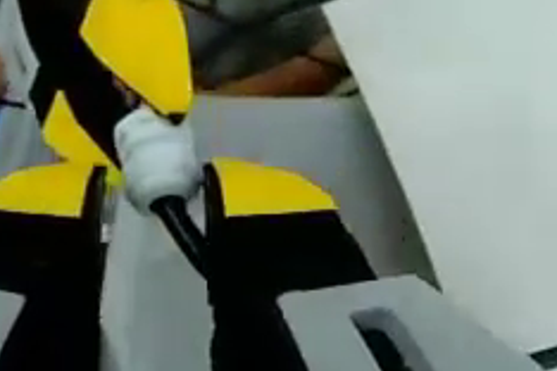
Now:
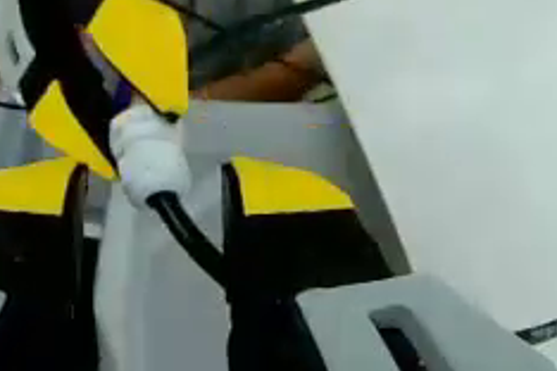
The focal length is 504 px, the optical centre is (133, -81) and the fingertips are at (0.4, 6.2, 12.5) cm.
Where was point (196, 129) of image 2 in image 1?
[208, 130]
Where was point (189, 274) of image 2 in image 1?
[190, 279]
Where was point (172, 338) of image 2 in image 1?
[177, 346]
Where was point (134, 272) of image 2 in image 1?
[139, 278]
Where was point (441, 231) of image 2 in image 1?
[465, 232]
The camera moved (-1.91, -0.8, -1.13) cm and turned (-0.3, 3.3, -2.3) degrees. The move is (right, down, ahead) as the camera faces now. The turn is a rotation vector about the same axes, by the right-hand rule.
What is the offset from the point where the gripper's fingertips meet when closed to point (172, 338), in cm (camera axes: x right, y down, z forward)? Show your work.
In image 1: (177, 346)
Lens distortion: too large to triangulate
Estimated depth ~ 23.4 cm
Right of the camera ~ 2.4 cm
Down from the camera ~ 26.3 cm
Offset = (right, down, depth) - fingertips = (2.4, 26.3, 23.4) - (0.4, 6.2, 12.5) = (2.0, 20.1, 10.9) cm
If I closed now, would that point be between the fingertips? no
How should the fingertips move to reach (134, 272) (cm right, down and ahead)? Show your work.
In image 1: (139, 278)
Lens distortion: large, but it has little effect on this depth
Corrected for the turn = (139, 278) rotated by (0.3, -3.3, 2.3) degrees = (96, 274)
Disparity in x = 96 - 134 = -38 px
Pixels from centre = 96 - 133 = -37 px
Depth = (focal length * move right - pixels from centre * move ahead) / disparity = (504 * (-1.91) - (-37) * (-1.13)) / (-38) = (-962.64 - 41.81) / (-38) = -1004.45 / (-38) = 26.4 cm
Right of the camera ~ 0.1 cm
Down from the camera ~ 22.5 cm
Offset = (right, down, depth) - fingertips = (0.1, 22.5, 26.4) - (0.4, 6.2, 12.5) = (-0.3, 16.3, 13.9) cm
If I closed now, would that point be between the fingertips? no
